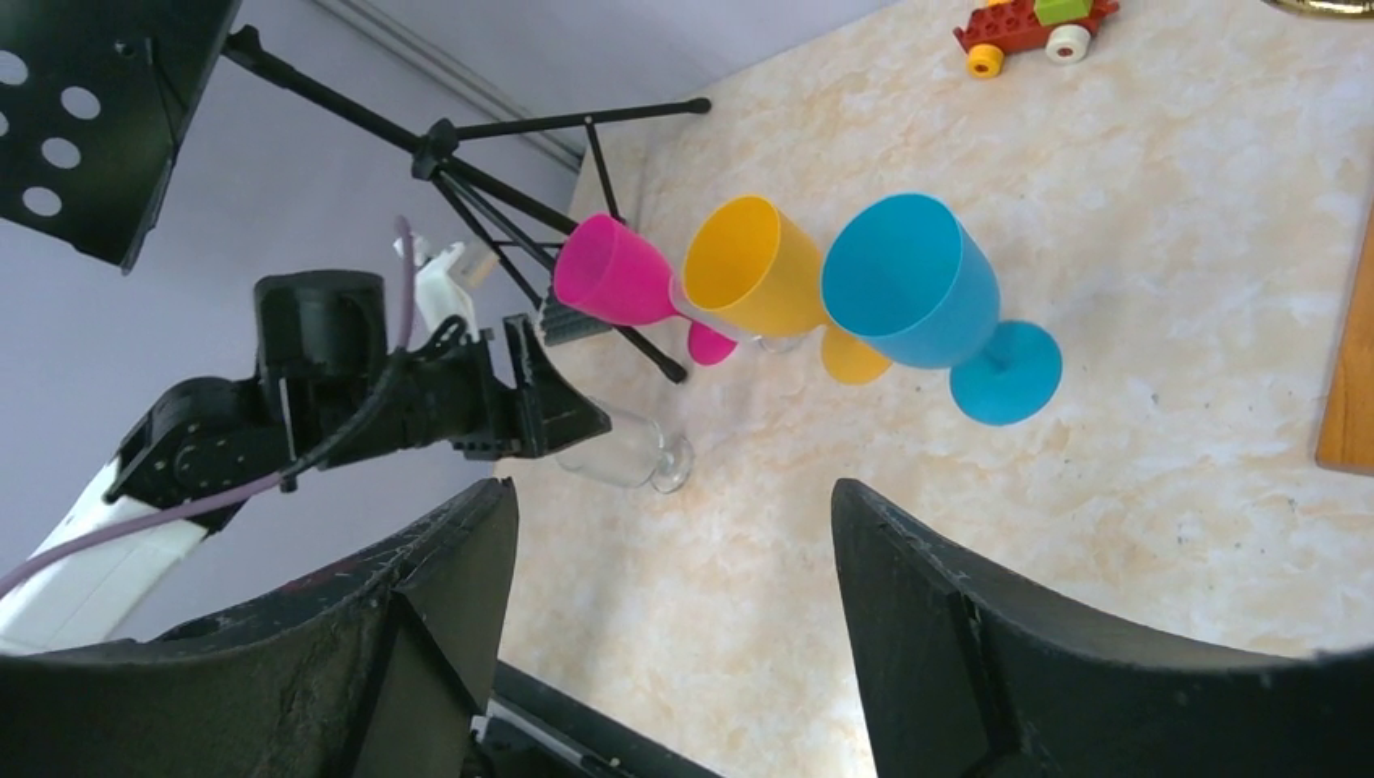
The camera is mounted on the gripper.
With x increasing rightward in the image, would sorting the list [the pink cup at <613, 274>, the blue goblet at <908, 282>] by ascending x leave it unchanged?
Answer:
Yes
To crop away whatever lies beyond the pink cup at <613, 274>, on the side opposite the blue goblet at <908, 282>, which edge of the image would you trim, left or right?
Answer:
Left
